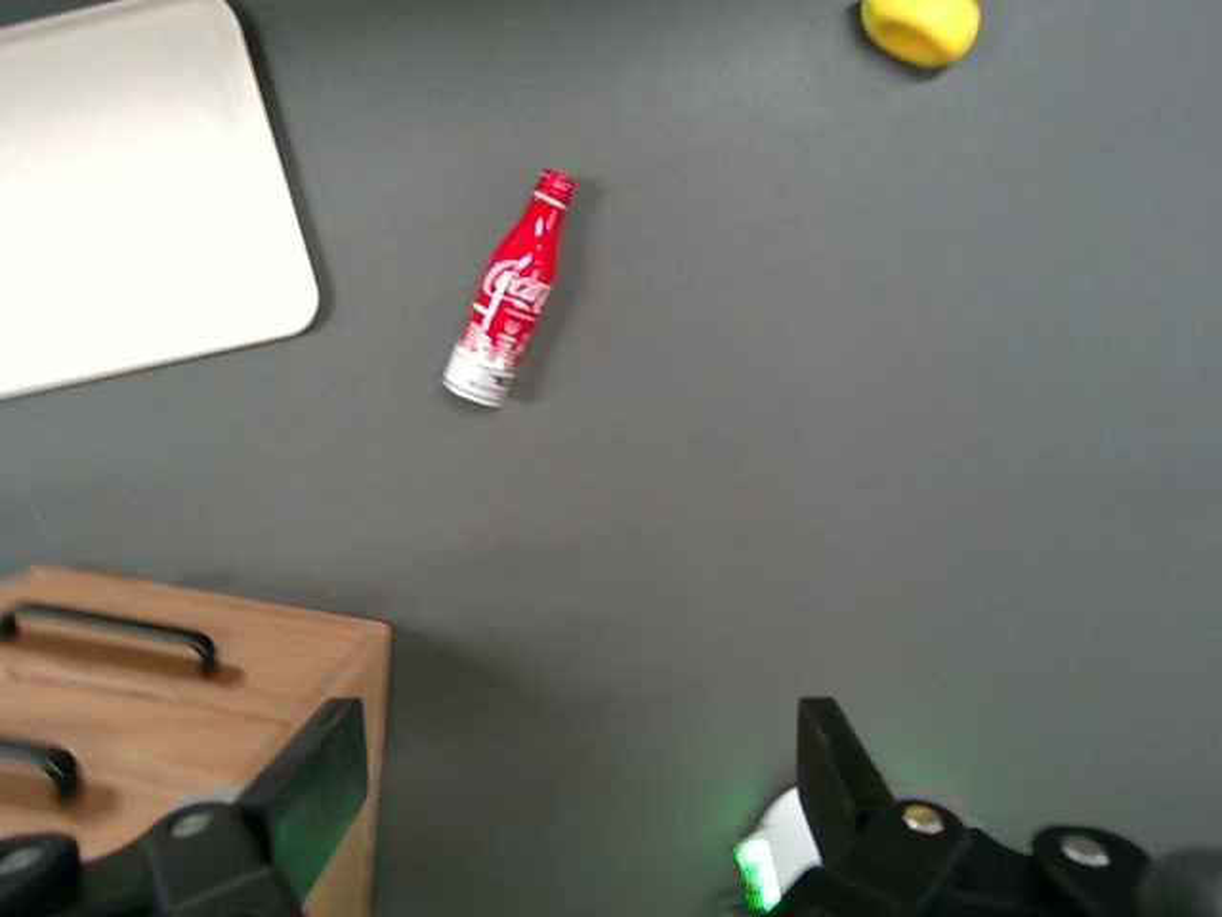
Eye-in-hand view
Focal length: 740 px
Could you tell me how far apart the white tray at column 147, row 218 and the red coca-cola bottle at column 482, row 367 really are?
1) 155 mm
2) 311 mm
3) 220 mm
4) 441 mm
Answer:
2
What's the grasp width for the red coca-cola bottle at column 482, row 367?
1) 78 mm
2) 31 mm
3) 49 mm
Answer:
3
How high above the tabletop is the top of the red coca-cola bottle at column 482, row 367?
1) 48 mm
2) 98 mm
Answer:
1
